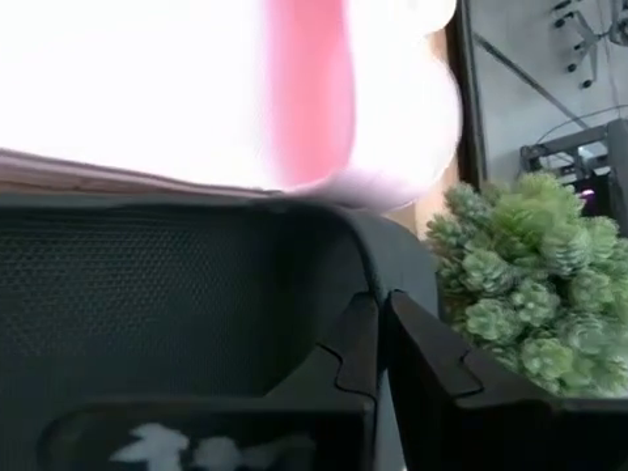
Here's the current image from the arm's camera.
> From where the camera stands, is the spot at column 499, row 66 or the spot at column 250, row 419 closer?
I'd say the spot at column 250, row 419.
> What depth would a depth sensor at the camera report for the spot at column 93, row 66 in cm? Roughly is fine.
Its depth is about 12 centimetres.
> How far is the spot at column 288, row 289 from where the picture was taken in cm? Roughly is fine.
Somewhere near 15 centimetres.
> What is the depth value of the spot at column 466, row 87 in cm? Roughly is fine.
Estimated at 38 centimetres.
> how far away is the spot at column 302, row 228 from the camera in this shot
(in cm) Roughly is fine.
Close to 14 centimetres.
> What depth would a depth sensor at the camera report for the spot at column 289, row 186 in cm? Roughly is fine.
It's roughly 15 centimetres from the lens.
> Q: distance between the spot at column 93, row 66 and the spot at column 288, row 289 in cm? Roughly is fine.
Around 9 centimetres.
